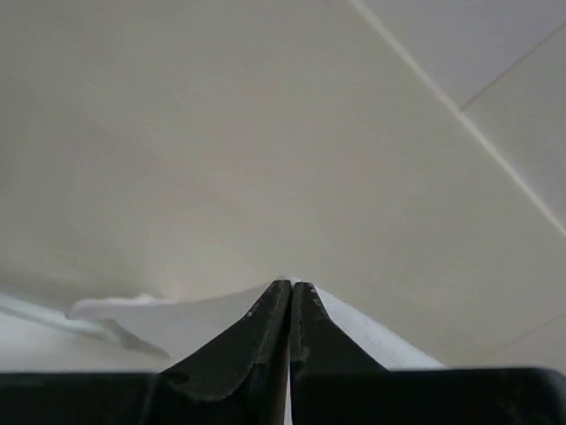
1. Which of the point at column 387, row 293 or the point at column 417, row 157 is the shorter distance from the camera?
It looks like the point at column 417, row 157 is nearer.
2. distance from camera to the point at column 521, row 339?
Looks like 861 mm.
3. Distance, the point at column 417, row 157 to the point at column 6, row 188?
Somewhere around 462 mm.
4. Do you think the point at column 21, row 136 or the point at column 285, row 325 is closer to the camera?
The point at column 285, row 325 sits closer.
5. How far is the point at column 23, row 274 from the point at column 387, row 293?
roughly 515 mm
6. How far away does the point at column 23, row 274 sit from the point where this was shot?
Roughly 602 mm from the viewpoint.
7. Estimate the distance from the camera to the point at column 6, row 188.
The point at column 6, row 188 sits about 514 mm away.
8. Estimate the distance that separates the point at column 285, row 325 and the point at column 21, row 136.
Around 458 mm.
